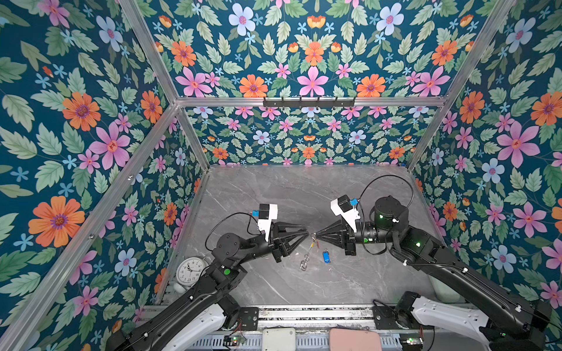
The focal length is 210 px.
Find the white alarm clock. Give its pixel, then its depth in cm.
(189, 269), 82.6 cm
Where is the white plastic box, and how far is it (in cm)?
(271, 337), 70.5 cm
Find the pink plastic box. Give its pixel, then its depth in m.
(338, 337), 0.702 m
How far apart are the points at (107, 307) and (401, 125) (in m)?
1.342
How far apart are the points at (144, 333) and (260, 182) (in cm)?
80.6
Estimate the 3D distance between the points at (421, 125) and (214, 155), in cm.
110.5
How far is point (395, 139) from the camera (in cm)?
113.5
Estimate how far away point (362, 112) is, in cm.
101.3
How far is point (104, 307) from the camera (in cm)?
63.4
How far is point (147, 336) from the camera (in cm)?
42.7
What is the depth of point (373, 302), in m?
0.780
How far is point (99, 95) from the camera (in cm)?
61.5
